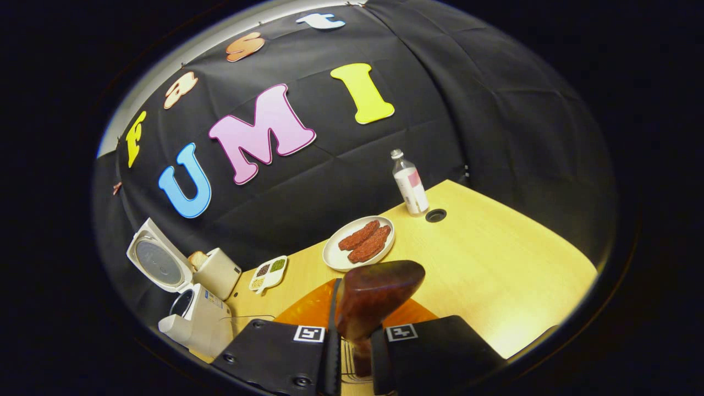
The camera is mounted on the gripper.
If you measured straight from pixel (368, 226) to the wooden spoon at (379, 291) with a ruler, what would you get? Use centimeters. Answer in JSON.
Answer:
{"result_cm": 41.6}
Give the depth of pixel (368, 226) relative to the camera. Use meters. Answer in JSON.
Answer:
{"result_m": 0.470}
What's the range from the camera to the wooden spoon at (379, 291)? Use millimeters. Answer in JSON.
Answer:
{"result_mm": 56}
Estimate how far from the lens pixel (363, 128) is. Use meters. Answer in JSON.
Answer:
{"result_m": 0.579}
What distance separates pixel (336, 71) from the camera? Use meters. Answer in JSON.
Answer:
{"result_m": 0.487}
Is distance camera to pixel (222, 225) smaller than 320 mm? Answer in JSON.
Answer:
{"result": false}
